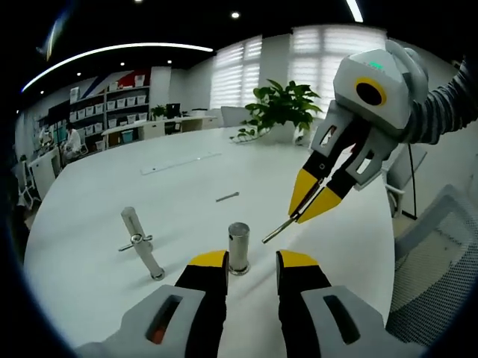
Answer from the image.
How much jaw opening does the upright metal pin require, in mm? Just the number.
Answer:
18
